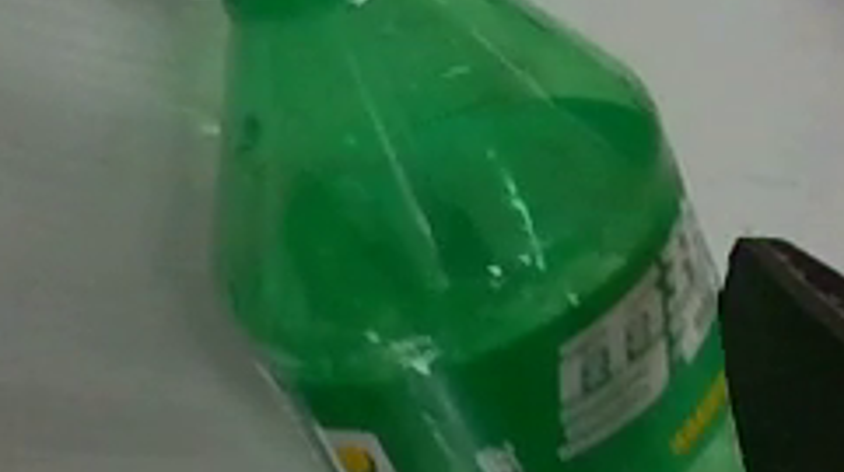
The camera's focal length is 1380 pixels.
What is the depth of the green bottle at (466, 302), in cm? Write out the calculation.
True span ≈ 5.4 cm
Opposite edges: (271, 380), (691, 213)
Span in the image = √((691 - 271)² + (380 - 213)²) = 452 px
Distance from the camera = focal length × true span / span in the image = 1380 × 5.4 / 452 = 16.5 cm
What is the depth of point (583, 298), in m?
0.154
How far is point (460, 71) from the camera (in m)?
0.156
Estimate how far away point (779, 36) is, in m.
0.218
